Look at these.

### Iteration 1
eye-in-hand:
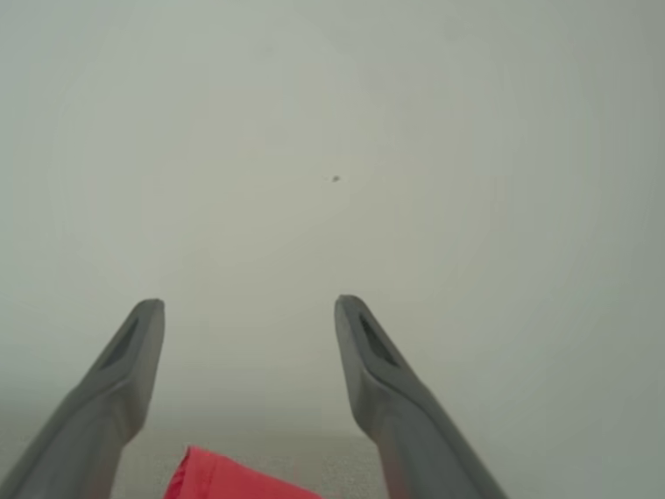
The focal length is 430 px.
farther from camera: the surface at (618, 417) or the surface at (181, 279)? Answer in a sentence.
Of the surface at (618, 417) and the surface at (181, 279), the more remote from the camera is the surface at (618, 417).

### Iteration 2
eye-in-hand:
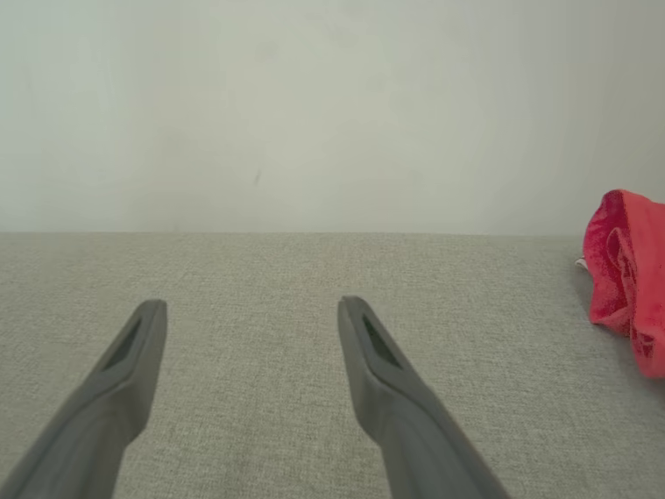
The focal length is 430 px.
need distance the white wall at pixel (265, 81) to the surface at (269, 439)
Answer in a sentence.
The white wall at pixel (265, 81) and the surface at (269, 439) are 39.8cm apart.
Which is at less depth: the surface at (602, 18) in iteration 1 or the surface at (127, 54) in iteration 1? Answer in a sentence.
Looking at the surface at (602, 18) in iteration 1 and the surface at (127, 54) in iteration 1, what sits nearer the lens is the surface at (127, 54) in iteration 1.

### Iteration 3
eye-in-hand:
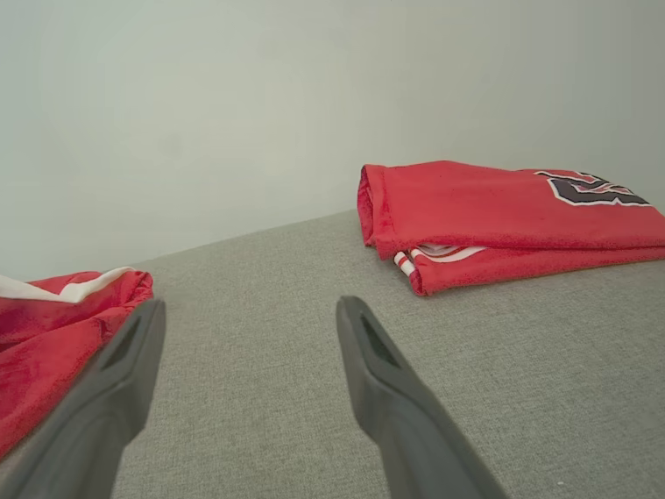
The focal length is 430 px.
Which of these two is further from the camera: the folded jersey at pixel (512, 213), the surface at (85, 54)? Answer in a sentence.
Of the folded jersey at pixel (512, 213) and the surface at (85, 54), the one farther from the camera is the surface at (85, 54).
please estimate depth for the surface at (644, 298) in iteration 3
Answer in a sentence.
The surface at (644, 298) in iteration 3 appears at a camera distance of 28.7cm.
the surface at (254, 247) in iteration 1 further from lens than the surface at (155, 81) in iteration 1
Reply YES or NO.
YES
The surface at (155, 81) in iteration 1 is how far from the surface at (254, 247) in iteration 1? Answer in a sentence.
As the crow flies, the surface at (254, 247) in iteration 1 to the surface at (155, 81) in iteration 1 is 17.2cm.
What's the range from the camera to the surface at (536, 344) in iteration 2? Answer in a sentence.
Relative to the camera, the surface at (536, 344) in iteration 2 sits at a depth of 23.7cm.
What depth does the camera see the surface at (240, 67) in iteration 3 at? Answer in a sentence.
The surface at (240, 67) in iteration 3 appears at a camera distance of 57.1cm.
